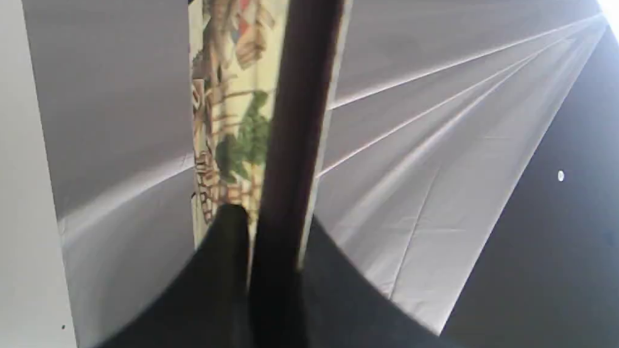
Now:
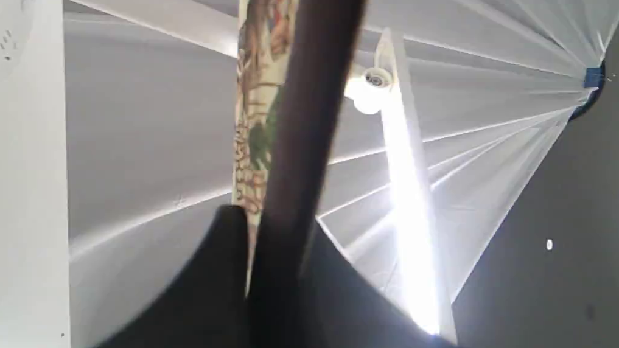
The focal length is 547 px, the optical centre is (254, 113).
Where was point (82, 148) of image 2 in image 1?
[66, 112]
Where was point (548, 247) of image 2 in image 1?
[560, 179]
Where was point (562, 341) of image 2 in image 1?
[580, 270]
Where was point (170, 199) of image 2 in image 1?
[171, 161]
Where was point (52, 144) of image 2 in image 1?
[12, 74]
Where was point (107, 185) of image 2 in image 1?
[100, 151]
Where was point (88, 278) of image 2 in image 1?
[91, 256]
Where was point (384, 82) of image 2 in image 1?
out of view
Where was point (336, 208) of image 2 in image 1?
[355, 152]
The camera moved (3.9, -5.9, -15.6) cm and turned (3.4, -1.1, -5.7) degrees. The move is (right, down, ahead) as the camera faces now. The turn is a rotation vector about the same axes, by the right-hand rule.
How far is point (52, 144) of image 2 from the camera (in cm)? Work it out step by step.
In image 1: (12, 74)
Lens distortion: small
Corrected for the turn = (12, 74) rotated by (-3.4, 1.1, 5.7) degrees = (29, 84)
Disparity in y = 84 - 144 = -60 px
Pixels from centre = 84 - 113 = -29 px
Depth = (focal length * move down - pixels from centre * move ahead) / disparity = (547 * (-5.9) - (-29) * (-15.6)) / (-60) = (-3227.3 - 452.4) / (-60) = -3679.7 / (-60) = 61.3 cm
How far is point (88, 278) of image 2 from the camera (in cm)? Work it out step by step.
In image 1: (91, 256)
Lens distortion: small
Corrected for the turn = (91, 256) rotated by (-3.4, 1.1, 5.7) degrees = (85, 274)
Disparity in y = 274 - 278 = -4 px, too small to triangulate
Depth by eye ~ 161.1 cm
